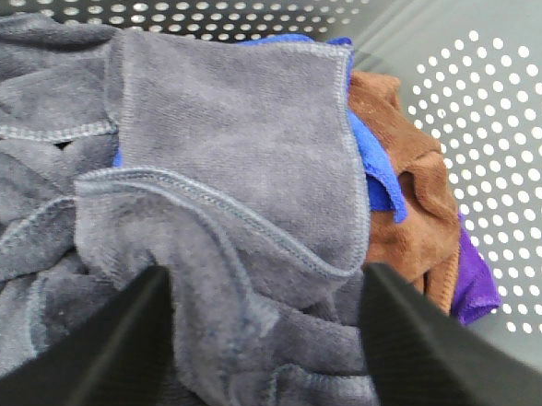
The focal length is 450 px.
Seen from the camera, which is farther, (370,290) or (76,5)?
(76,5)

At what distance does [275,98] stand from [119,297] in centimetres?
13.9

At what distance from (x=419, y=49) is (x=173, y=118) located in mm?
170

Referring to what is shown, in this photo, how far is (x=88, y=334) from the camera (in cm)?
8.5

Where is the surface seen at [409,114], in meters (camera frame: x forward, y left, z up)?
(0.304, -0.093, 0.059)

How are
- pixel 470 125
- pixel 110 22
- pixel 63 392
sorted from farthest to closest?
pixel 470 125 > pixel 110 22 > pixel 63 392

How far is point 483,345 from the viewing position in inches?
3.23

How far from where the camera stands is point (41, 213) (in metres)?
0.178

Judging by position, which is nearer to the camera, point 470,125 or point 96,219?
point 96,219

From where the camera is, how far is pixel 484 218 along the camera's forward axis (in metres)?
0.279

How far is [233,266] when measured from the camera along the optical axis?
4.44 inches

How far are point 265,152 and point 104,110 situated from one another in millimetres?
73

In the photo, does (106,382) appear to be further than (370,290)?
No

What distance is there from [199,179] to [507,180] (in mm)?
181

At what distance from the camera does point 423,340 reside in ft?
0.313

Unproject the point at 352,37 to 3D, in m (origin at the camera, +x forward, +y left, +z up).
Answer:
(0.285, -0.052, 0.105)

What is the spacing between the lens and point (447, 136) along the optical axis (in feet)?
0.936

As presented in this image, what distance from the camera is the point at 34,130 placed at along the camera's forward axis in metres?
0.193

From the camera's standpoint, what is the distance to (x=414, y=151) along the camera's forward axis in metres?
0.235

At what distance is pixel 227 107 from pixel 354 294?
0.100m

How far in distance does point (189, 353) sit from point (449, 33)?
8.81 inches

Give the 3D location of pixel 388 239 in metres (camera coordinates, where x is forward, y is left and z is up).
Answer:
(0.225, -0.057, -0.018)

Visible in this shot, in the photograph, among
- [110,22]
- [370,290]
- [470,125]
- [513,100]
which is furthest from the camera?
[470,125]
